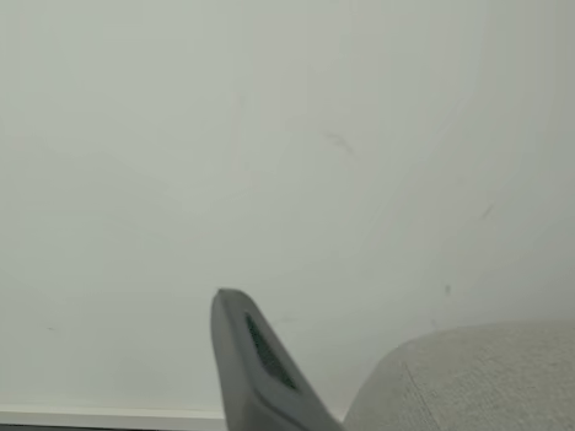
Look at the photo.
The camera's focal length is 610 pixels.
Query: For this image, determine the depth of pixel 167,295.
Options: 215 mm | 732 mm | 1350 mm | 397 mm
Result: 732 mm
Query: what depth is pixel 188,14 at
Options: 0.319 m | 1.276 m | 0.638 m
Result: 0.638 m
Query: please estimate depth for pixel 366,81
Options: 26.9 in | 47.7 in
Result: 26.9 in
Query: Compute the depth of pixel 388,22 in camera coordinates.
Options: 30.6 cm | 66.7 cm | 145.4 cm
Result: 66.7 cm
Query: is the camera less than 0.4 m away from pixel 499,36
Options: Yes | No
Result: No
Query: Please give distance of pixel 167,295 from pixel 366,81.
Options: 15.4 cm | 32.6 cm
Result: 32.6 cm
